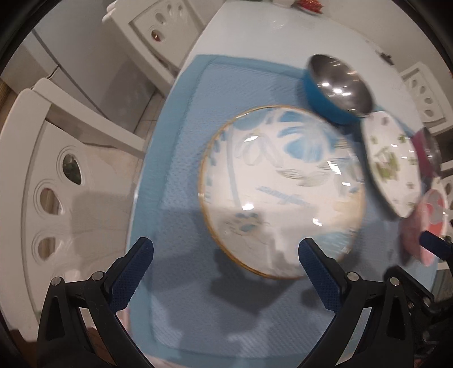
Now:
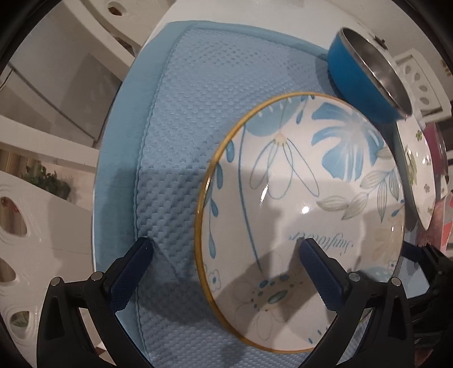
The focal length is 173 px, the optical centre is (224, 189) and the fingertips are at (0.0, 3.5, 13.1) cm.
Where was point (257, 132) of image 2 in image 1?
[240, 128]
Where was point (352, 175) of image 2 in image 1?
[310, 158]
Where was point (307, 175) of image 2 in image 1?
[271, 156]
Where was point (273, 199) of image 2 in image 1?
[248, 165]
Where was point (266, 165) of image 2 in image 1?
[242, 148]
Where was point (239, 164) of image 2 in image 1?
[227, 144]
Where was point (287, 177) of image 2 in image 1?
[258, 155]
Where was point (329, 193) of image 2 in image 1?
[289, 167]
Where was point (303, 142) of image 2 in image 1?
[270, 135]
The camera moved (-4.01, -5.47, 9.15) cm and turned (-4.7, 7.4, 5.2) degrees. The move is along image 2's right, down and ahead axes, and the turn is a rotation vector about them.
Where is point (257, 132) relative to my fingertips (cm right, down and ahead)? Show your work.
Same point in image 1: (240, 128)
Lens distortion: small
Corrected for the turn = (240, 128) rotated by (4.7, -7.4, -5.2) degrees = (211, 111)
Shift in x = 211 - 257 = -46 px
Pixels from centre = 211 - 224 = -13 px
Depth = (focal length * move right - pixels from centre * move ahead) / shift = (173 * (-4.01) - (-13) * 9.15) / (-46) = (-693.73 - (-118.95)) / (-46) = -574.78 / (-46) = 12.5 cm
Right of the camera: about 2.6 cm
Down from the camera: about -4.4 cm
Offset = (right, down, depth) - fingertips = (2.6, -4.4, 12.5) - (0.0, 3.5, 13.1) = (2.6, -7.9, -0.6) cm
Between the fingers? no
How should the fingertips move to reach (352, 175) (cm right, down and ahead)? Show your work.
Same point in image 1: (310, 158)
Lens distortion: too large to triangulate
Depth by eye: about 13.1 cm
Right of the camera: about 12.1 cm
Down from the camera: about -1.3 cm
Offset = (right, down, depth) - fingertips = (12.1, -1.3, 13.1) - (0.0, 3.5, 13.1) = (12.1, -4.8, 0.0) cm
Between the fingers? no
